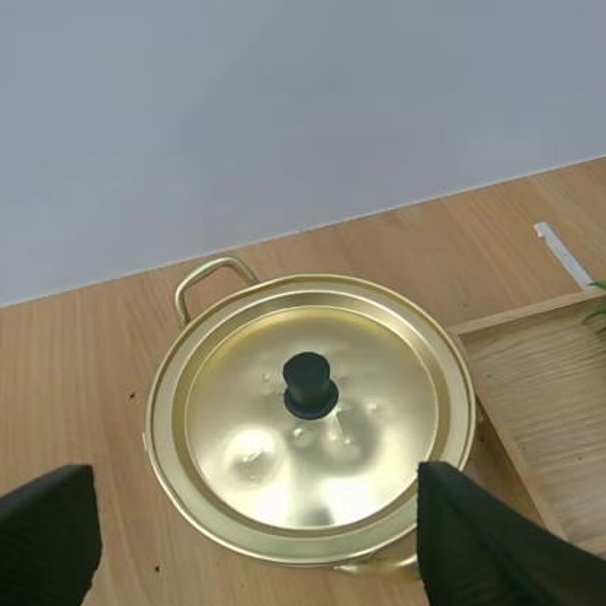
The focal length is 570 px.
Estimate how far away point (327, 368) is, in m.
0.277
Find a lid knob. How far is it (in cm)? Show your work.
Pixel: (310, 387)
Edge pixels: (310, 352), (310, 419)
Size in the image = 419 - 352 = 67 px
Actual size ≈ 3.4 cm
Depth = focal length * actual size / size in the image = 570 * 3.4 / 67 = 28.9 cm
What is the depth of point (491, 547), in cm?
7.6
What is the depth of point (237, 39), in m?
0.341
